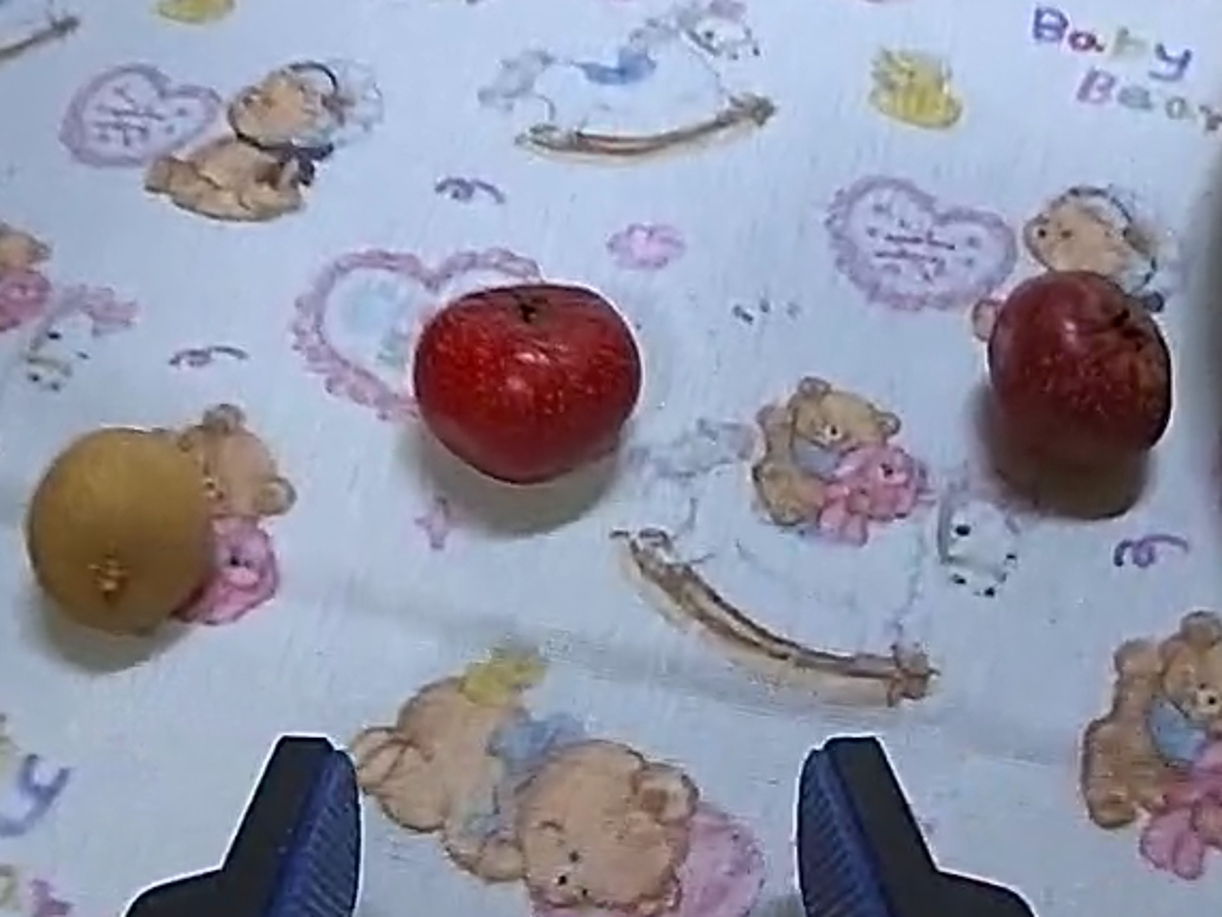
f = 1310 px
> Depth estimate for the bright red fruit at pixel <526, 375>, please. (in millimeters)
155 mm
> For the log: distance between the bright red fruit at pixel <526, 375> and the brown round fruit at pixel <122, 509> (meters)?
0.051 m
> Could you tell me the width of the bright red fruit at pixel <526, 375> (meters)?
0.028 m
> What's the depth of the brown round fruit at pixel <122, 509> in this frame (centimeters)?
14.8 cm
